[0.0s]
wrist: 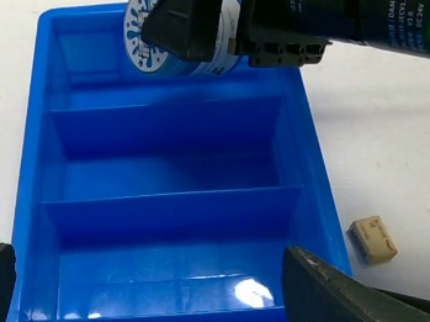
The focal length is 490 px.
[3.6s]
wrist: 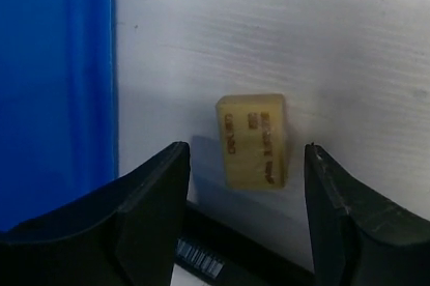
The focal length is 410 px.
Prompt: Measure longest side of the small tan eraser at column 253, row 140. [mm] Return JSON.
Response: {"result_mm": 34}

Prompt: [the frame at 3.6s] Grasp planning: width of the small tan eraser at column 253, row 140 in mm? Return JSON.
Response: {"result_mm": 23}

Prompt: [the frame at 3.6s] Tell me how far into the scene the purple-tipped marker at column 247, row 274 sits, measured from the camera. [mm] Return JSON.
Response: {"result_mm": 157}

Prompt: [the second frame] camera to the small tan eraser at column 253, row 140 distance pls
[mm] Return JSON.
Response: {"result_mm": 142}

